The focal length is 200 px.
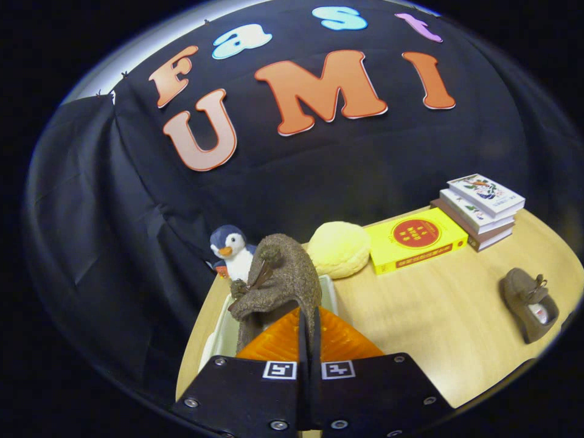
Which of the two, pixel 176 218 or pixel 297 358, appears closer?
pixel 297 358

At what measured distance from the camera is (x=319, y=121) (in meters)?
0.544

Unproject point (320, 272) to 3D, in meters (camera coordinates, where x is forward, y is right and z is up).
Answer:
(0.443, 0.064, -0.143)

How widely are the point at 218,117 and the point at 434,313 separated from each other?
86.3 cm

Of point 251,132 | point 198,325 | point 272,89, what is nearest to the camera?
point 198,325

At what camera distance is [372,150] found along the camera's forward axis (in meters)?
0.572

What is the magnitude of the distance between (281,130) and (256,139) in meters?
0.091

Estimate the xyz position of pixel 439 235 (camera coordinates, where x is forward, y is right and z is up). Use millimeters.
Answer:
(411, 378, -44)

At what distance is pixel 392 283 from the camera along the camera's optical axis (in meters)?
0.393

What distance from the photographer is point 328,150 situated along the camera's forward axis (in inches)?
23.36

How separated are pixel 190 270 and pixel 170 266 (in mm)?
132

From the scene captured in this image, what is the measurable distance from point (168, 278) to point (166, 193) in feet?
1.492

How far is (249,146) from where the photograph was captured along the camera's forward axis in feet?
2.024

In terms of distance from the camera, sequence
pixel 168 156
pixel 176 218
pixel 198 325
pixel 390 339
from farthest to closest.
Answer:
pixel 176 218 > pixel 168 156 > pixel 198 325 > pixel 390 339

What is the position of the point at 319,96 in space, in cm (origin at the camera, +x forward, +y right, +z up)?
(49.5, 7.1, 43.0)

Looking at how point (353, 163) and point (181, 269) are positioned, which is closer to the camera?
point (353, 163)

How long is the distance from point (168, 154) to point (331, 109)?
66.9 centimetres

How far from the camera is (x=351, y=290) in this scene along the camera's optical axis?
16.53 inches

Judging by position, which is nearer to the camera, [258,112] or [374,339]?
[374,339]

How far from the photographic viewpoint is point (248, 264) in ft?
1.780

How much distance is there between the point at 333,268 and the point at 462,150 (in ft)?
2.294

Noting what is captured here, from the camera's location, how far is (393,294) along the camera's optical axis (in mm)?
359

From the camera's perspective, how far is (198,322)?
17.85 inches
